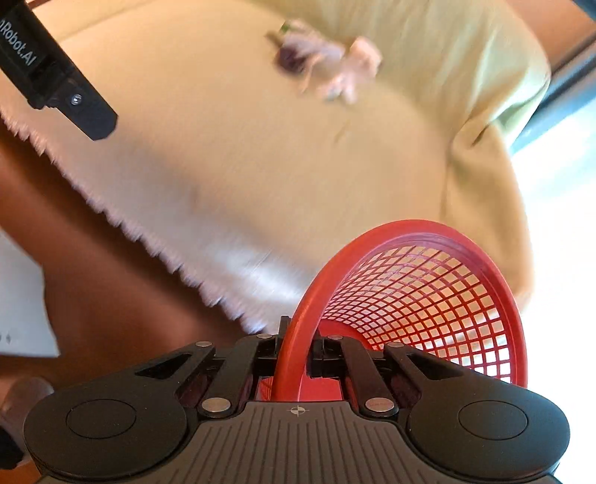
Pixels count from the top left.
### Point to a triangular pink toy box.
not in the image

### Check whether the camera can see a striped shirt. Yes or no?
no

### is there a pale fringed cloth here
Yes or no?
yes

